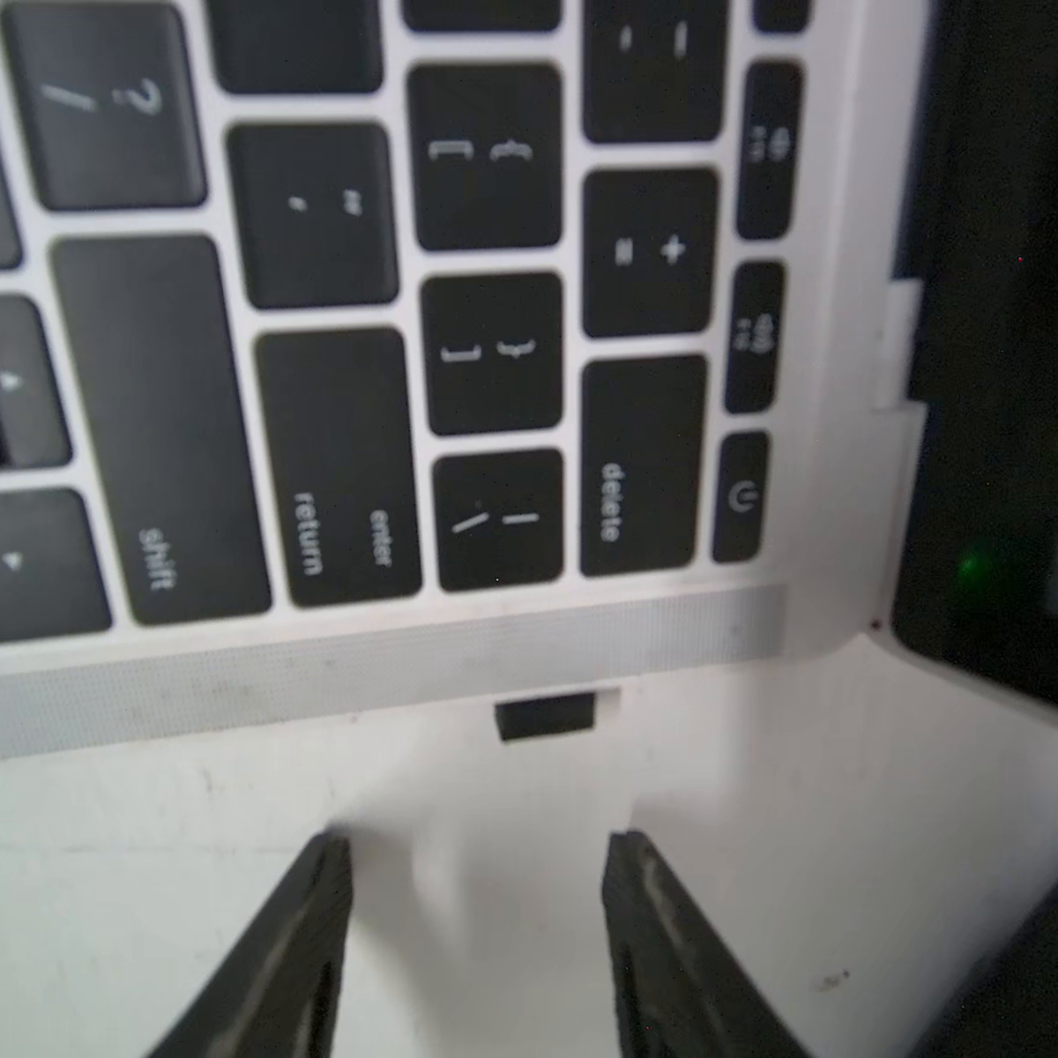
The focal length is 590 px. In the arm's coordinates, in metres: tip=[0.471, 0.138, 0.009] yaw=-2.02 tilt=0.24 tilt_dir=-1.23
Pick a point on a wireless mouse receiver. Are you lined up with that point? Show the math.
Wireless mouse receiver: pixel (543, 717)
Going straight down, the gripper lands at: (472, 859)
Offset right in the image ≈ 0.011 m
Offset up in the image ≈ 0.024 m
Image right, in the arm's axes = (cos(yaw), sin(yaw)) = (cos(-2.02), sin(-2.02)) = (-0.434, -0.901)
Image up, in the arm's axes = (-sin(yaw), cos(yaw)) = (0.901, -0.434)
Move = offset right · image right + offset up · image up = 0.011 · (-0.434, -0.901) + 0.024 · (0.901, -0.434) = (0.017, -0.020) m
Goal = tip + move = (0.471, 0.138) + (0.017, -0.020) = (0.488, 0.118) m
Distance to move = √(0.017² + (-0.020)²) = 0.026 m
Lined up (within 0.02 m)? 0.026 ≥ 0.02, so no
